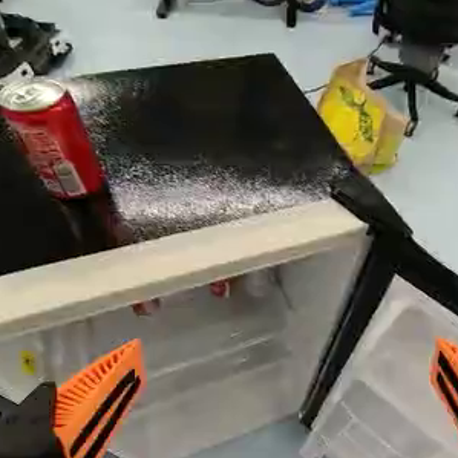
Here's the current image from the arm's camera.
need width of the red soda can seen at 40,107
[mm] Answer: about 58 mm
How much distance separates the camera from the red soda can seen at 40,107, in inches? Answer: about 12.0 in
